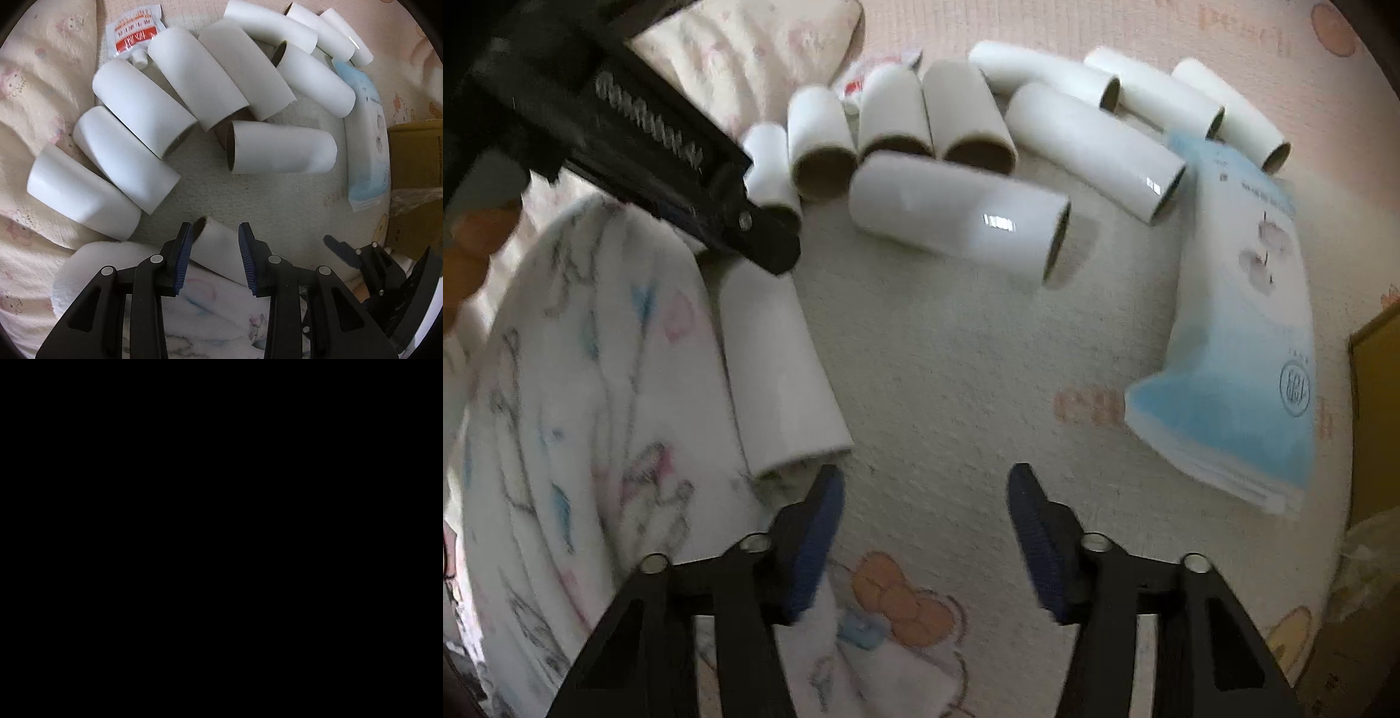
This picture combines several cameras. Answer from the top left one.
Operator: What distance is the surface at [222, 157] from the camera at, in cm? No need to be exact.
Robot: 17 centimetres
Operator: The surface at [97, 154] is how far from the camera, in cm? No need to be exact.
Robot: 11 centimetres
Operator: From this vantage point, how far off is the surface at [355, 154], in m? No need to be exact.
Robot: 0.16 metres
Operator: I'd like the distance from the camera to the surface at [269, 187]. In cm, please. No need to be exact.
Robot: 18 centimetres
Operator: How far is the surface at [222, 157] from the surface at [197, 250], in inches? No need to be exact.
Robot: 4 inches
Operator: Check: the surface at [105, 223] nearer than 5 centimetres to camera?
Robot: no
